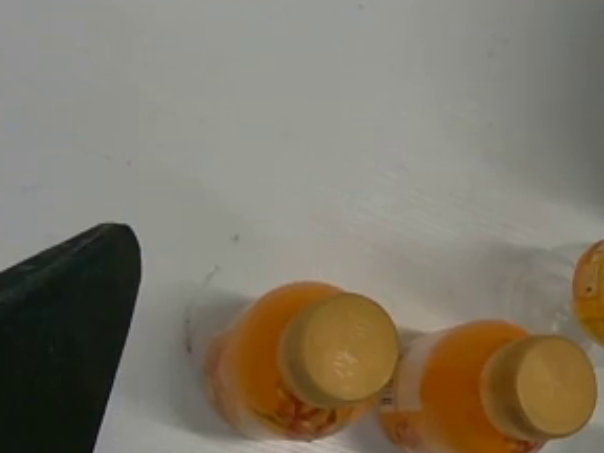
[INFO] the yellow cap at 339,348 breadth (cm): 4.2
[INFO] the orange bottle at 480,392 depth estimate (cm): 32.0
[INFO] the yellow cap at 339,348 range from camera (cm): 28.1
